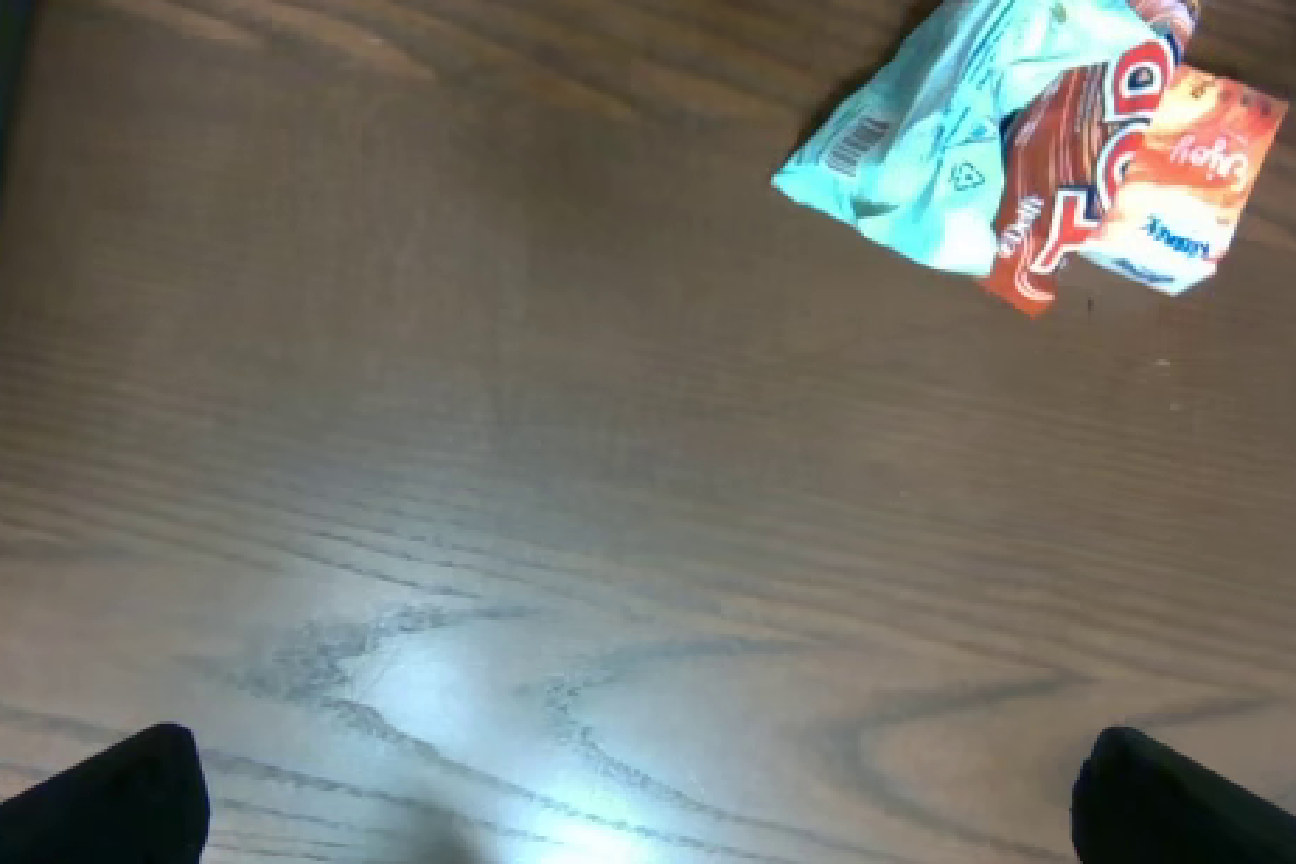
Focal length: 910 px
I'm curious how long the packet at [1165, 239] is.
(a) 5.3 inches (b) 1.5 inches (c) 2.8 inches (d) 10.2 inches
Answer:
(c)
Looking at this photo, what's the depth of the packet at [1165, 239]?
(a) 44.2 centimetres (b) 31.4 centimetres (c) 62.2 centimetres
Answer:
(b)
